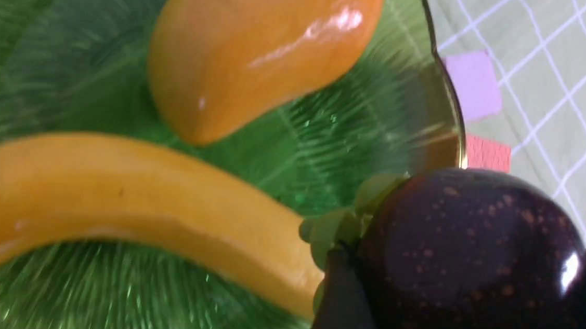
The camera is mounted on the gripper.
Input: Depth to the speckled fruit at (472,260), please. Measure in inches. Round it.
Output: 4 inches
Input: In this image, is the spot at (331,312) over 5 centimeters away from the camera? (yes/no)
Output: Yes
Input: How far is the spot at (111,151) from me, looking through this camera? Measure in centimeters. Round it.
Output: 18 centimeters
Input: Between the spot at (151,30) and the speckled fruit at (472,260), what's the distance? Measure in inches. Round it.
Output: 8 inches
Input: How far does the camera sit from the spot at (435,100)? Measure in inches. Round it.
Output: 11 inches
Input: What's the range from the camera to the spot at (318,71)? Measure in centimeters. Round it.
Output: 23 centimeters
